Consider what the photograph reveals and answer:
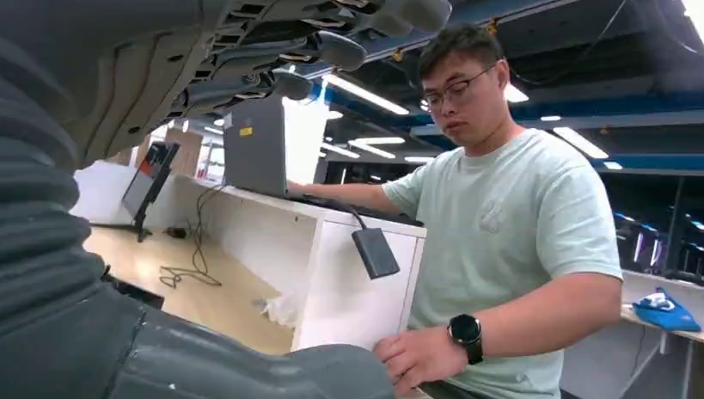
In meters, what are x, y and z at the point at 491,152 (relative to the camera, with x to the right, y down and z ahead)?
(0.296, -0.100, 0.795)

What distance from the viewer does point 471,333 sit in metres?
0.54

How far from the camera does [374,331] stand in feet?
1.93

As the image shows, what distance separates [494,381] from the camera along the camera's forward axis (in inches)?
28.78

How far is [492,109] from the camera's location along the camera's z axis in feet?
2.48

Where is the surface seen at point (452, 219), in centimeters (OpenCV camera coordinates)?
(21.8, 4.4, 81.0)

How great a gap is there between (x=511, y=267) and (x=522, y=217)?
0.10 m

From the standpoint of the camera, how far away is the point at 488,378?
0.73 m

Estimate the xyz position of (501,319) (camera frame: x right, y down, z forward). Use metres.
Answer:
(0.224, 0.180, 0.557)

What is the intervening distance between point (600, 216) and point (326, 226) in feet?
1.52

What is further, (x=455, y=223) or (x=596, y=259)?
(x=455, y=223)

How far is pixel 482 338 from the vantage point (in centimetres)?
54.6

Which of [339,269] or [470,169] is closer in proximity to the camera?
[339,269]

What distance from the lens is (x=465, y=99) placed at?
0.74 meters

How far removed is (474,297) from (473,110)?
37.4 centimetres

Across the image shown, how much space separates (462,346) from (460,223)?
30.7 centimetres

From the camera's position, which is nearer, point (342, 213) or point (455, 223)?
point (342, 213)

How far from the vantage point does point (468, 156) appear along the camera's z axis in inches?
32.73

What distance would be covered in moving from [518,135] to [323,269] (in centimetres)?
51.9

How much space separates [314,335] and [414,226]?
0.24 m

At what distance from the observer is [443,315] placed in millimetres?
794
